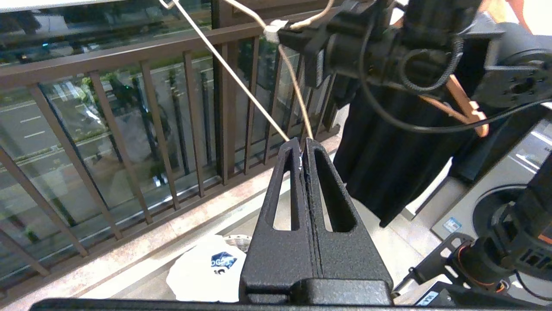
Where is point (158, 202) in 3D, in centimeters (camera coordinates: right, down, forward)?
(-51.7, 19.3, 123.9)

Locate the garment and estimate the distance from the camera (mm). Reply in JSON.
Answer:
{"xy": [207, 270], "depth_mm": 996}

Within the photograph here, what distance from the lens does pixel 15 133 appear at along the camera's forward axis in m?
0.710

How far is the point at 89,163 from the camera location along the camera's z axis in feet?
2.956

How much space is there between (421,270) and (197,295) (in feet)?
2.363

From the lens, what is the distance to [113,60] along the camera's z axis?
734 mm

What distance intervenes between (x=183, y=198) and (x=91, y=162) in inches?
18.93

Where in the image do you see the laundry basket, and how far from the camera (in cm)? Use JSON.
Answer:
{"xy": [235, 239], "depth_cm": 123.8}

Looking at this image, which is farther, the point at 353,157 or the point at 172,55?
the point at 353,157

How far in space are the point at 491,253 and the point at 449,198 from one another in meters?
1.186

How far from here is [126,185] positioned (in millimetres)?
1058

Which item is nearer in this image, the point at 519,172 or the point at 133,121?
the point at 133,121

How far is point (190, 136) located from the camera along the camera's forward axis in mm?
1106

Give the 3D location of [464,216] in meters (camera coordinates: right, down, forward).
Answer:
(1.068, 0.324, 1.560)

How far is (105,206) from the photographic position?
104.1 centimetres

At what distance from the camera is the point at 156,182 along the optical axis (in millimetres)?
1152

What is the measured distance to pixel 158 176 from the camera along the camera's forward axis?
1.138m

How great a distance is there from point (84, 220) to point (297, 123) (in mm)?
1048
